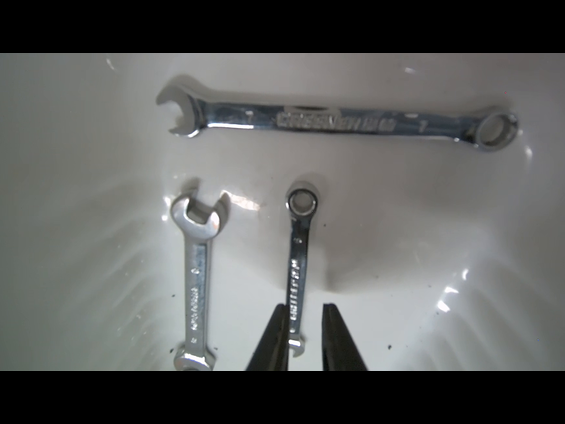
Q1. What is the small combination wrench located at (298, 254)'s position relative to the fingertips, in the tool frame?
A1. 1 mm to the left; 22 mm up; 12 mm forward

